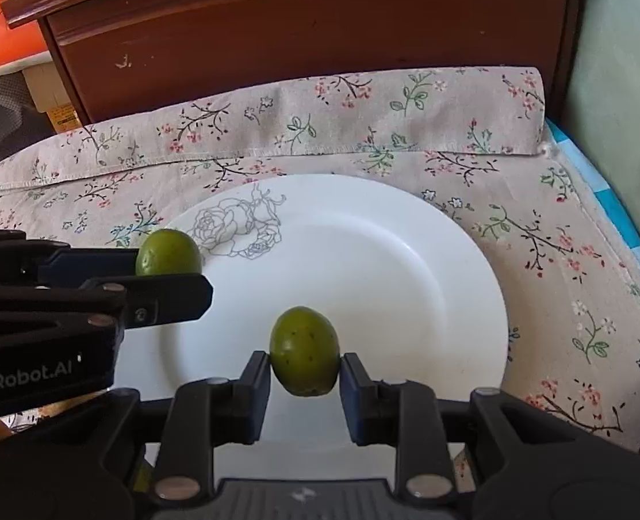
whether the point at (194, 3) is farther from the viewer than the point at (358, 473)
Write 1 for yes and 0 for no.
1
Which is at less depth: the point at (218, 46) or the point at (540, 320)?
The point at (540, 320).
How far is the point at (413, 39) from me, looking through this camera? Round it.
Around 29 cm.
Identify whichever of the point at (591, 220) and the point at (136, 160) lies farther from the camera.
The point at (136, 160).
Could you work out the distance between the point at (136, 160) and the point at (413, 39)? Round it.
Around 24 cm.
